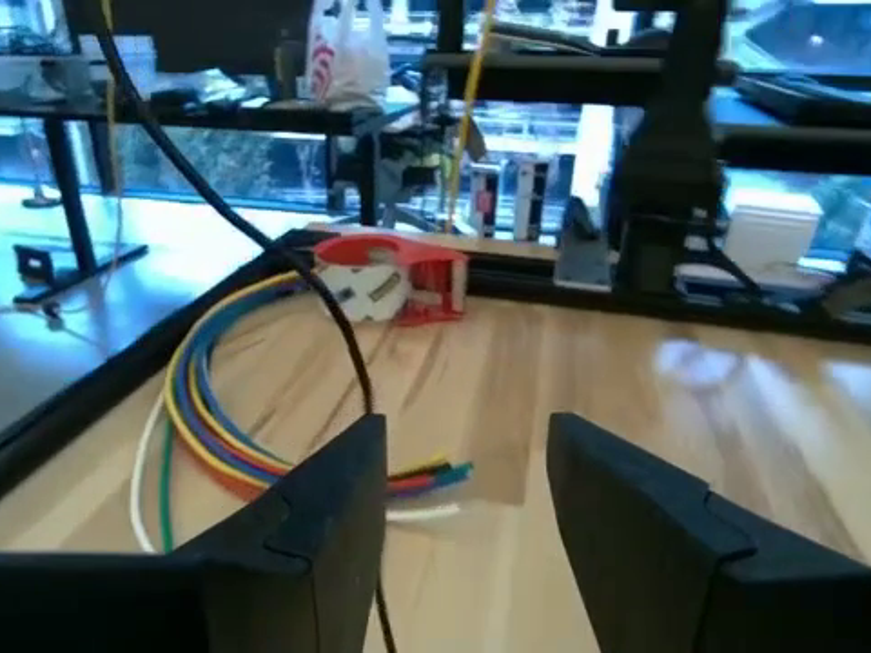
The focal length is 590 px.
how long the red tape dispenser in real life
approx. 12.8 centimeters
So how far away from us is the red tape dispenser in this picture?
approx. 50.0 centimeters
